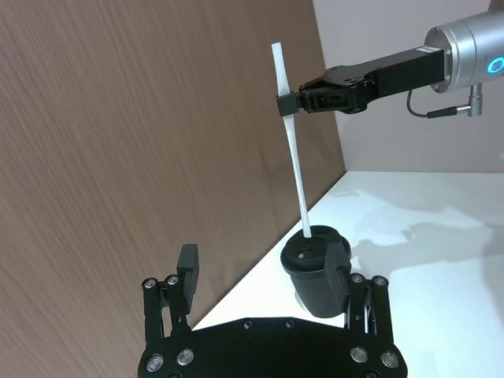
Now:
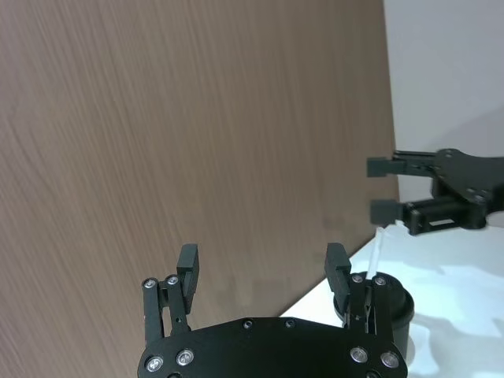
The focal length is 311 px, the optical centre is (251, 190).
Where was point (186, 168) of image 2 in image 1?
[119, 151]
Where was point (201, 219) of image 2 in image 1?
[144, 200]
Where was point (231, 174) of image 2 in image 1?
[168, 152]
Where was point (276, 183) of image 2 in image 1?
[217, 155]
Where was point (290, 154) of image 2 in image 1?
[228, 126]
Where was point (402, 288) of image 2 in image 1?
[339, 236]
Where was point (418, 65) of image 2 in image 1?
[343, 26]
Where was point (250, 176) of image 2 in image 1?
[189, 151]
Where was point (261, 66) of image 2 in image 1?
[184, 39]
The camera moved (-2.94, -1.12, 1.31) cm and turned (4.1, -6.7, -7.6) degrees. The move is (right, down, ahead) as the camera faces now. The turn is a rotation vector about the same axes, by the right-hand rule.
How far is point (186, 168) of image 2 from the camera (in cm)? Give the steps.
Same point in image 1: (119, 151)
Lens distortion: small
Corrected for the turn = (119, 151) rotated by (-4.1, 6.7, 7.6) degrees = (165, 161)
Disparity in x = 165 - 186 = -21 px
Pixels from centre = 165 - 251 = -86 px
Depth = (focal length · move right - pixels from centre · move ahead) / disparity = (311 · (-2.94) - (-86) · 1.31) / (-21) = (-914.34 - (-112.66)) / (-21) = -801.68 / (-21) = 38.2 cm
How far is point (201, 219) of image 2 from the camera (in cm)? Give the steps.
Same point in image 1: (144, 200)
Lens distortion: small
Corrected for the turn = (144, 200) rotated by (-4.1, 6.7, 7.6) degrees = (181, 210)
Disparity in x = 181 - 201 = -20 px
Pixels from centre = 181 - 251 = -70 px
Depth = (focal length · move right - pixels from centre · move ahead) / disparity = (311 · (-2.94) - (-70) · 1.31) / (-20) = (-914.34 - (-91.7)) / (-20) = -822.64 / (-20) = 41.1 cm
